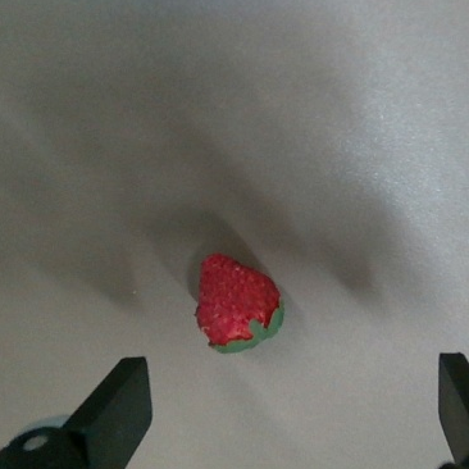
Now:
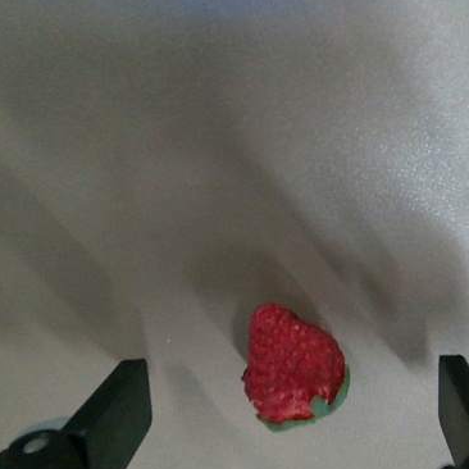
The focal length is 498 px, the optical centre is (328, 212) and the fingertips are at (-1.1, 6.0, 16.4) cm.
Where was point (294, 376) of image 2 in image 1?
[235, 304]
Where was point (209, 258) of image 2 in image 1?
[165, 217]
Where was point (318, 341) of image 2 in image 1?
[255, 278]
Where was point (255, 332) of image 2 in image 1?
[204, 274]
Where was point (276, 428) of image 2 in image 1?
[221, 348]
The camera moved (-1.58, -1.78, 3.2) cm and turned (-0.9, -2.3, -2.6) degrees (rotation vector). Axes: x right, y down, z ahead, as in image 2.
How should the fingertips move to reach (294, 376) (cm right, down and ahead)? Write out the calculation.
In image 1: (235, 304)
Lens distortion: small
Corrected for the turn = (235, 304) rotated by (0.9, 2.3, 2.6) degrees = (252, 292)
Shift in y = 292 - 376 = -84 px
Pixels from centre = 292 - 212 = 80 px
Depth = (focal length * move down - pixels from centre * move ahead) / shift = (498 * (-1.78) - 80 * 3.2) / (-84) = (-886.44 - 256) / (-84) = -1142.44 / (-84) = 13.6 cm
Right of the camera = (x - centre x) * depth / focal length = (294 - 328) * 13.6 / 498 = -0.9 cm
Down from the camera = (y - centre y) * depth / focal length = (376 - 212) * 13.6 / 498 = 4.5 cm
Offset = (right, down, depth) - fingertips = (-0.9, 4.5, 13.6) - (-1.1, 6.0, 16.4) = (0.2, -1.5, -2.8) cm
Between the fingers? maybe
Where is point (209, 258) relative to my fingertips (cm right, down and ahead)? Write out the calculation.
In image 1: (165, 217)
Lens distortion: small
Corrected for the turn = (165, 217) rotated by (0.9, 2.3, 2.6) degrees = (187, 202)
Shift in y = 202 - 258 = -56 px
Pixels from centre = 202 - 212 = -10 px
Depth = (focal length * move down - pixels from centre * move ahead) / shift = (498 * (-1.78) - (-10) * 3.2) / (-56) = (-886.44 - (-32)) / (-56) = -854.44 / (-56) = 15.3 cm
Right of the camera = (x - centre x) * depth / focal length = (209 - 328) * 15.3 / 498 = -3.7 cm
Down from the camera = (y - centre y) * depth / focal length = (258 - 212) * 15.3 / 498 = 1.4 cm
Offset = (right, down, depth) - fingertips = (-3.7, 1.4, 15.3) - (-1.1, 6.0, 16.4) = (-2.6, -4.6, -1.1) cm
Between the fingers? no
